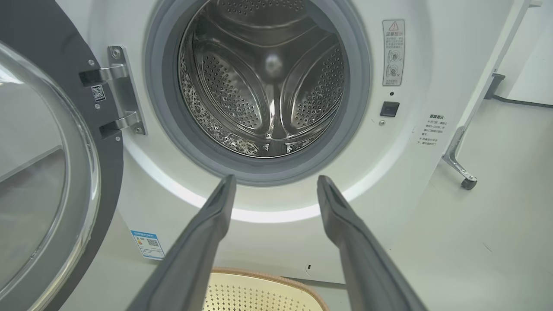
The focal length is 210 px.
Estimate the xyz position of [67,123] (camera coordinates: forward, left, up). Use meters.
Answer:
(0.238, 0.239, 0.032)

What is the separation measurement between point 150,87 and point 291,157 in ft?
0.814

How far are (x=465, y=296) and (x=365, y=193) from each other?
483 mm

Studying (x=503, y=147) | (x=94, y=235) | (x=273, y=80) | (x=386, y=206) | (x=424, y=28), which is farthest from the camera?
(x=503, y=147)

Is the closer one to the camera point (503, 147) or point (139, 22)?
point (139, 22)

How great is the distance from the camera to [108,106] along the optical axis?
292 millimetres

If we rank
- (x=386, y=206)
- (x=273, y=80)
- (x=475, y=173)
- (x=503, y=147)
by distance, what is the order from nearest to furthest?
(x=386, y=206) → (x=273, y=80) → (x=475, y=173) → (x=503, y=147)

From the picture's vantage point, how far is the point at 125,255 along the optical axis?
0.575m

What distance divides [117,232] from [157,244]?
242 mm

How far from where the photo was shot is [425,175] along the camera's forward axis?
331mm

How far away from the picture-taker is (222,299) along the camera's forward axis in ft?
1.442

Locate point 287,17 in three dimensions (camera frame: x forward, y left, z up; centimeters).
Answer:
(53.2, -3.1, 33.5)

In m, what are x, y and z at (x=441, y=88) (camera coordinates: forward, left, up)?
(0.264, -0.210, 0.079)

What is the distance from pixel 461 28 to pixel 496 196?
1.050 m

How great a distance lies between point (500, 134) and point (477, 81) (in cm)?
189.3

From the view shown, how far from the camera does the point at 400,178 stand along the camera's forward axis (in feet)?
1.107

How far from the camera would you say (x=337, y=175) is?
0.367m

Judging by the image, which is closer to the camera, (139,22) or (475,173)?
(139,22)

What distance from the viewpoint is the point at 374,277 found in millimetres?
61

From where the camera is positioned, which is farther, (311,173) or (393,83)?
(311,173)

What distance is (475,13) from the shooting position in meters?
0.219

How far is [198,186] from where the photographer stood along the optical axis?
1.361 ft

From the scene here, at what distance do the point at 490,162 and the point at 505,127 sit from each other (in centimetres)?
87.3
